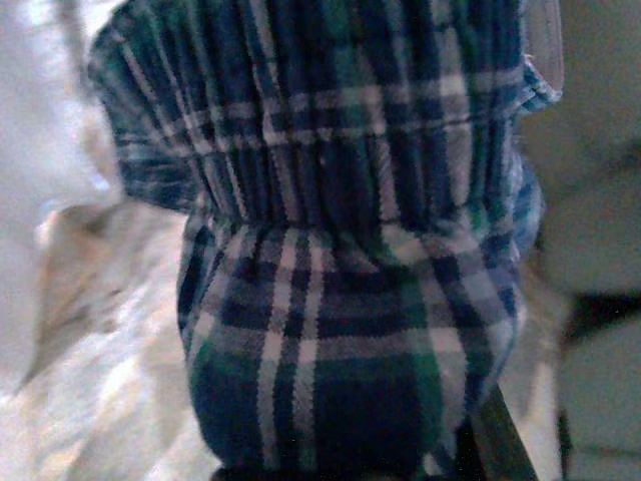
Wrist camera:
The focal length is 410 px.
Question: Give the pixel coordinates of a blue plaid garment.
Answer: (331, 251)

